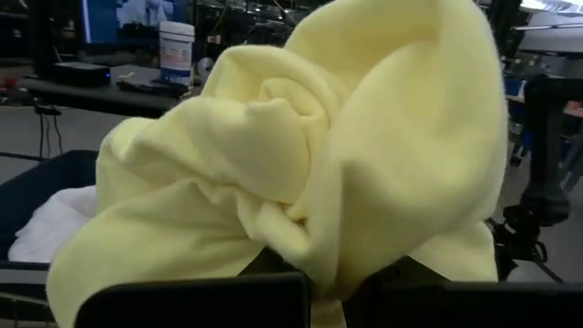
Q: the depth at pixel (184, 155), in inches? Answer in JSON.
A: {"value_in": 3.4}
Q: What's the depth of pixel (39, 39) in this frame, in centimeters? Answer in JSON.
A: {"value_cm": 82.6}
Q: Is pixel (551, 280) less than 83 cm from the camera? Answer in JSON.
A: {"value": false}
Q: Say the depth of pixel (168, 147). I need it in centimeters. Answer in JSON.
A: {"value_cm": 8.7}
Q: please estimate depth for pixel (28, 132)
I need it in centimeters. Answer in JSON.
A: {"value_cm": 280.9}
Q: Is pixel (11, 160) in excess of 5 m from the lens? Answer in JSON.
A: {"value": false}
